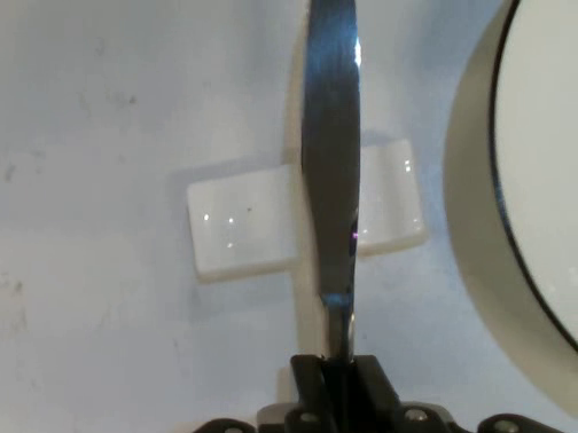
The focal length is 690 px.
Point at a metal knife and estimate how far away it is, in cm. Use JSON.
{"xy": [329, 173], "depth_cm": 16.4}
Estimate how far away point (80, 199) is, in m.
0.256
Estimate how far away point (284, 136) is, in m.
0.238
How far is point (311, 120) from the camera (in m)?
0.162
